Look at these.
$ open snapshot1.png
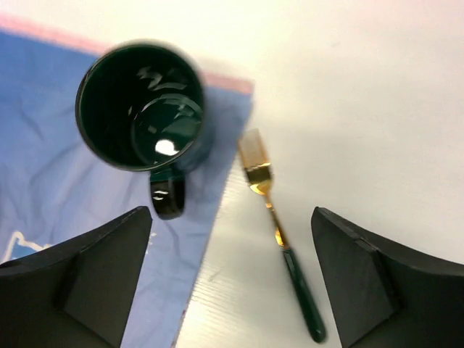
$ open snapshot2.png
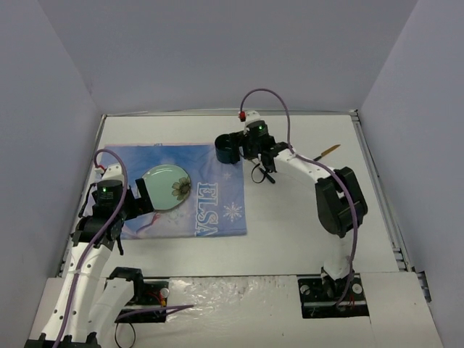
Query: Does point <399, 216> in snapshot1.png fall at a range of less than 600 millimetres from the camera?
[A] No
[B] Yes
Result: B
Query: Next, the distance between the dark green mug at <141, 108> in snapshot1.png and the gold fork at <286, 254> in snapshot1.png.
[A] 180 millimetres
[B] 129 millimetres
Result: A
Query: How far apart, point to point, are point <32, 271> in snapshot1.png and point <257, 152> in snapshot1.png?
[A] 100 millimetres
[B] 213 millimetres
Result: B
